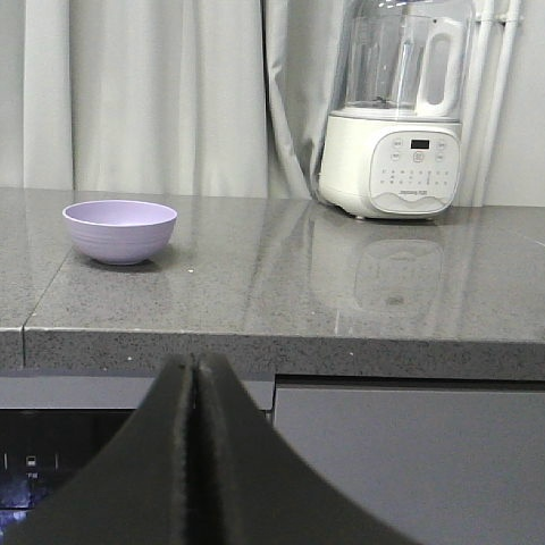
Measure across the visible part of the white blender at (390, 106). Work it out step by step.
True span ≈ 20.4 cm
Edges: (340, 102), (459, 112)
Span in the image = sqrt((459 - 340)^2 + (112 - 102)^2) = 119 px
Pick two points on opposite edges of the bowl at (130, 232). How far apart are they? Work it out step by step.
True span ≈ 11.6 cm
Edges: (68, 232), (172, 232)
Span in the image = 172 - 68 = 104 px
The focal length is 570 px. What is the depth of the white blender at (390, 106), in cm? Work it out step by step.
Depth = focal length * true span / span in the image = 570 * 20.4 / 119 = 97.7 cm
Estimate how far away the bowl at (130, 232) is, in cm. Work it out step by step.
Depth = focal length * true span / span in the image = 570 * 11.6 / 104 = 63.6 cm
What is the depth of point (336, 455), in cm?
55.4
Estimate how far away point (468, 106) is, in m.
1.077
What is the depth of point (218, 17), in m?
1.034
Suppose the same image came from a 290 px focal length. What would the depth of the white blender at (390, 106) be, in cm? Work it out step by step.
Depth = focal length * true span / span in the image = 290 * 20.4 / 119 = 49.7 cm
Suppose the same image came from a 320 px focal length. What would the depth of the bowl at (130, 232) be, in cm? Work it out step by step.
Depth = focal length * true span / span in the image = 320 * 11.6 / 104 = 35.7 cm
